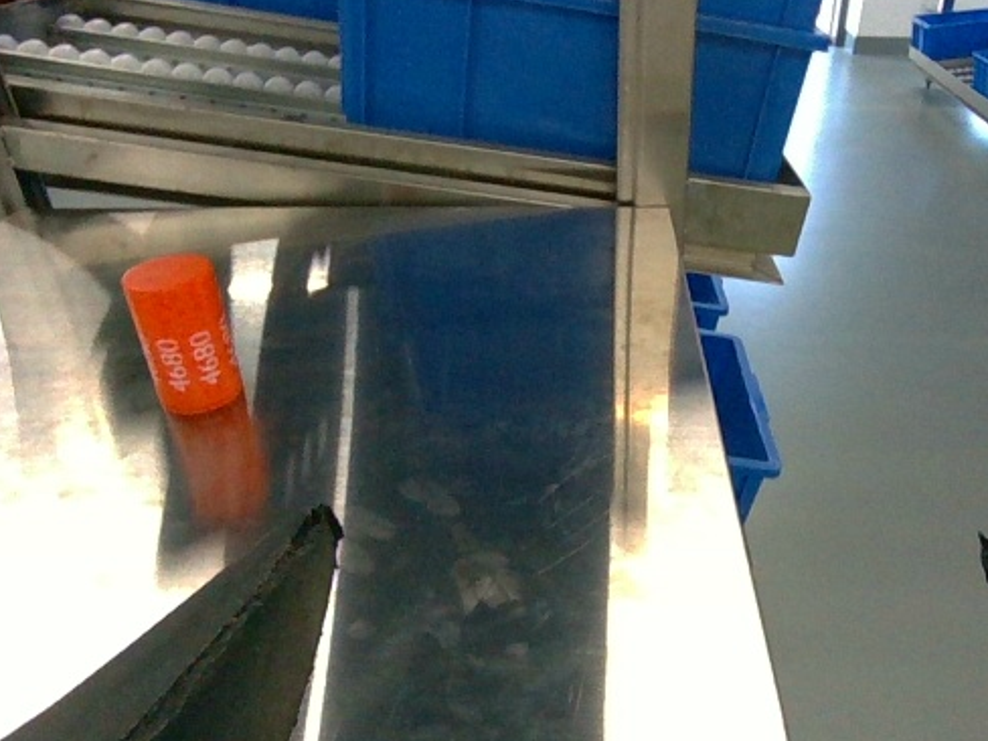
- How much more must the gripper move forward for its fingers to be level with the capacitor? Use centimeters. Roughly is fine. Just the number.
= 31
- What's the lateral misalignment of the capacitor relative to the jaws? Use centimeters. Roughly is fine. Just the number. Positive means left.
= 23
